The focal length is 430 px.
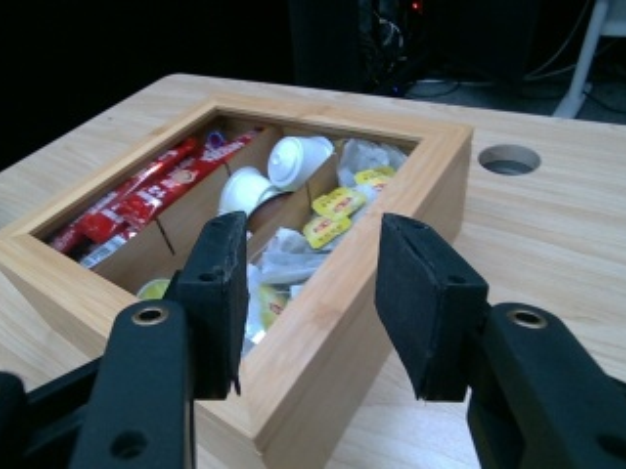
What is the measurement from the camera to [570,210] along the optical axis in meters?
0.332

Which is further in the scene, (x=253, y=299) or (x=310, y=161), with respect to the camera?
(x=310, y=161)

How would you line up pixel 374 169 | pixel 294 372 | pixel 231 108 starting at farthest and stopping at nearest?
pixel 231 108 → pixel 374 169 → pixel 294 372

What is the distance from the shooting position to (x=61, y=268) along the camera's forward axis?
0.221 meters

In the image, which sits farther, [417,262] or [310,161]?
[310,161]

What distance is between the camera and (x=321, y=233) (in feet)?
0.866

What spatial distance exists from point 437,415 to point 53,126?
1130mm

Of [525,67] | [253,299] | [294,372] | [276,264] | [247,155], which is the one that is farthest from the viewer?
[525,67]

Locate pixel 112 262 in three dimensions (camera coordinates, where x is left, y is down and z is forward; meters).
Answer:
(0.122, 0.017, 0.249)

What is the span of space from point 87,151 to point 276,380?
0.491 meters

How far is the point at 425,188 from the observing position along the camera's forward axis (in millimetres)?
234

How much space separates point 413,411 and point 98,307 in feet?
0.565

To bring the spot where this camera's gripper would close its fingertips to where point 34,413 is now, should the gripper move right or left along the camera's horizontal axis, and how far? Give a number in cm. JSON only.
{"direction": "left", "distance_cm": 4.1}

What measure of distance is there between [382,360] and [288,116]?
0.638 feet

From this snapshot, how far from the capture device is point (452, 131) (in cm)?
27.5

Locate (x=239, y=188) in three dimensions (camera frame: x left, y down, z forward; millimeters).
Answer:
(55, -34, 314)

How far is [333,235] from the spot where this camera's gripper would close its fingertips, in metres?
0.145

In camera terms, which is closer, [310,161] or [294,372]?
[294,372]

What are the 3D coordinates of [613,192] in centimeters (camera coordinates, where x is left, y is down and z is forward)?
(-22.7, -3.2, 34.0)

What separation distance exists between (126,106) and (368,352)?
1.864 feet

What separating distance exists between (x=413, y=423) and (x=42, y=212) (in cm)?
26.2

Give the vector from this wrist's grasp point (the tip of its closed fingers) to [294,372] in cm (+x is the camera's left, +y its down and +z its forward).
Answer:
(0.7, 4.5, 4.7)

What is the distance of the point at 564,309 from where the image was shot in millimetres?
268

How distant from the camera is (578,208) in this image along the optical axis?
1.089ft

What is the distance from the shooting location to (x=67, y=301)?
0.665ft

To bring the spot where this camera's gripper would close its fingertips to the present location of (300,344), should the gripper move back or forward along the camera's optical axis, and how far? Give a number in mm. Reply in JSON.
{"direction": "forward", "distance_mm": 56}

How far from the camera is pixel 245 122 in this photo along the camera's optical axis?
0.365 metres
